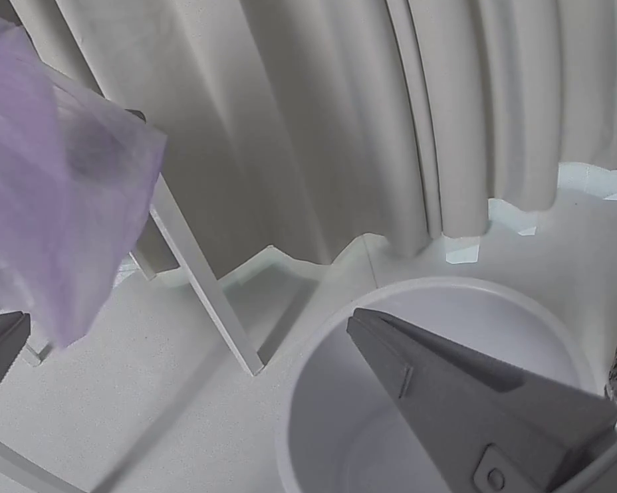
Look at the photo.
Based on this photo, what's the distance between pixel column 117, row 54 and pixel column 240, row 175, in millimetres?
Around 306 millimetres.
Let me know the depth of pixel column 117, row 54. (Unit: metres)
Around 0.380 metres.
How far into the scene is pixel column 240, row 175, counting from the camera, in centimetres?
Around 61.2 centimetres.
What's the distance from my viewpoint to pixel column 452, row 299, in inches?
Around 12.6 inches.
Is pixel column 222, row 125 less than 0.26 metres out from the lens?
Nope.
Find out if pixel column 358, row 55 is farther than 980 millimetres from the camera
Nope.
